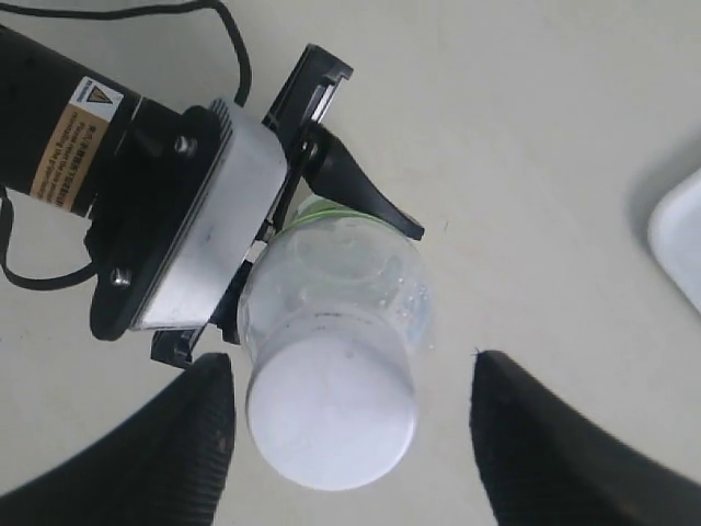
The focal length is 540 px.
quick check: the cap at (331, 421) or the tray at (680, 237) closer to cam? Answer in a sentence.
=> Measured from the camera, the closer of the cap at (331, 421) and the tray at (680, 237) is the cap.
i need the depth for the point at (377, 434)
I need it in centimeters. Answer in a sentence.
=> The point at (377, 434) appears at a camera distance of 11.9 cm.
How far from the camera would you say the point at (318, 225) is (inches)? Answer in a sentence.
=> The distance from the camera to the point at (318, 225) is 7.3 in.
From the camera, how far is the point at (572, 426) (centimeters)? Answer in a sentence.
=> From where the picture was taken, the point at (572, 426) is about 8.6 cm away.
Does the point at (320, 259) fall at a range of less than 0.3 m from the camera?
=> Yes.
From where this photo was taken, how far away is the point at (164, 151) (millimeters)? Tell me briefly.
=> The depth of the point at (164, 151) is 164 mm.
